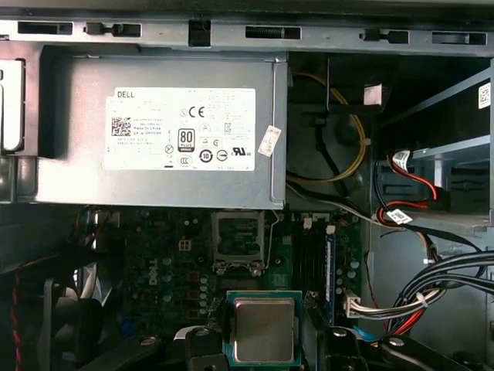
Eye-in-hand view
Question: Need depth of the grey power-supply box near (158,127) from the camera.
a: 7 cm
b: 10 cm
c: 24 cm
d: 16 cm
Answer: d

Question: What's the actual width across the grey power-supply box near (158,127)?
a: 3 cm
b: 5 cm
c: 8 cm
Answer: c

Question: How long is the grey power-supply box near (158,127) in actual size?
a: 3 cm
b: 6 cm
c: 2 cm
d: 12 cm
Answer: d

